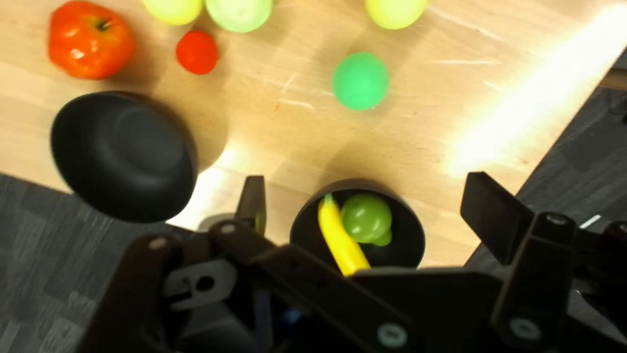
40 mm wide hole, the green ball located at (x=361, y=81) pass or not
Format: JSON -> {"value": false}
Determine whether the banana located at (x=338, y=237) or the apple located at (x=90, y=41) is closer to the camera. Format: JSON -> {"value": "apple"}
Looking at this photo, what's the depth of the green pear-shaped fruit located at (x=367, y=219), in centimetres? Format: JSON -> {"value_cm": 44}
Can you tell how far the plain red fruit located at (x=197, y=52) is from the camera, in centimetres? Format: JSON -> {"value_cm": 39}
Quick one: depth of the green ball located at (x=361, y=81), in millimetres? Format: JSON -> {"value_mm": 378}
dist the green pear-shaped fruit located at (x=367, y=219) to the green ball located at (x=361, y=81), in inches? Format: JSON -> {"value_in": 7}
